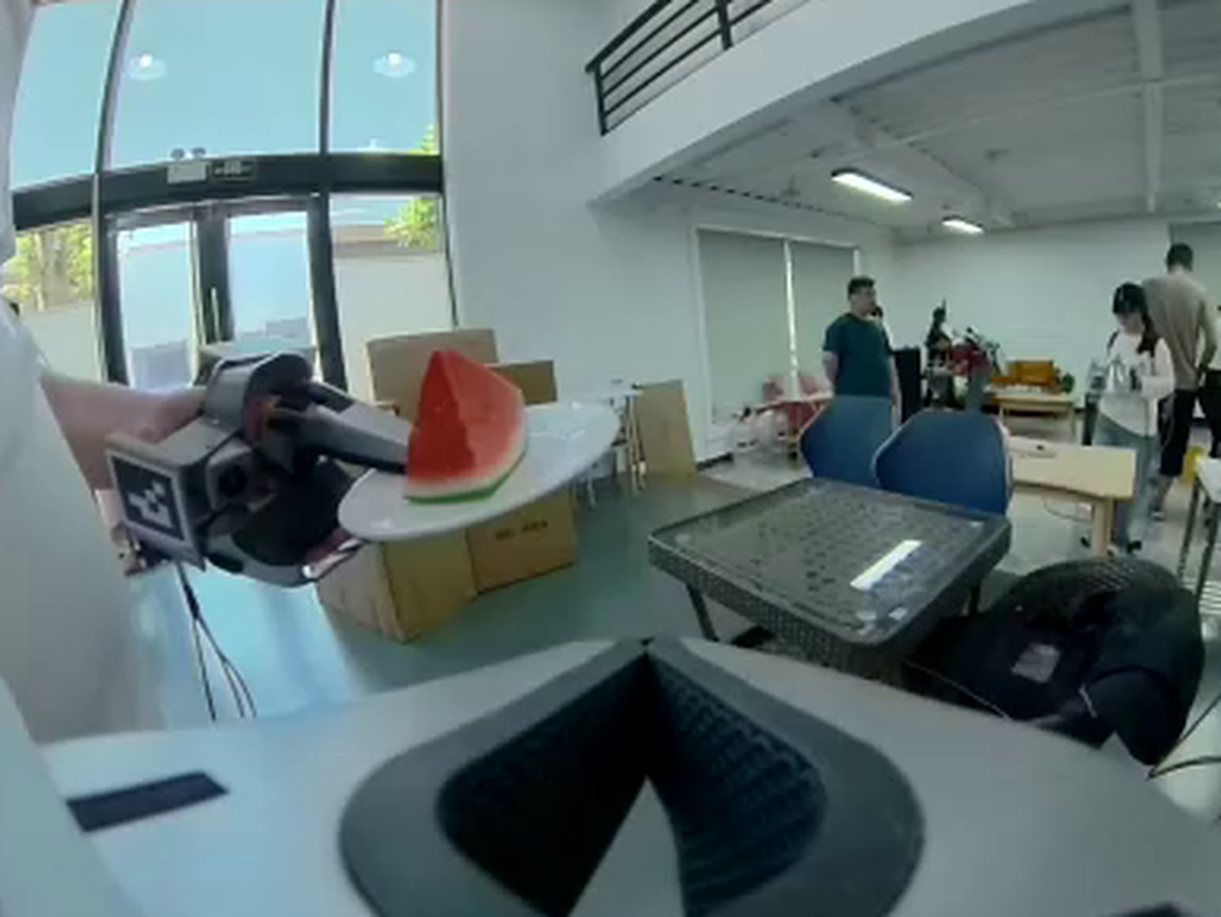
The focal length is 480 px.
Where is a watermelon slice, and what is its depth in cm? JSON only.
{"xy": [469, 428], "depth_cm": 22.1}
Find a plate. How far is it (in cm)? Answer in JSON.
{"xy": [551, 460], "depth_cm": 23.1}
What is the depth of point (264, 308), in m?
2.752
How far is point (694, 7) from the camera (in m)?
2.693
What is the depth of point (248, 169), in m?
2.480
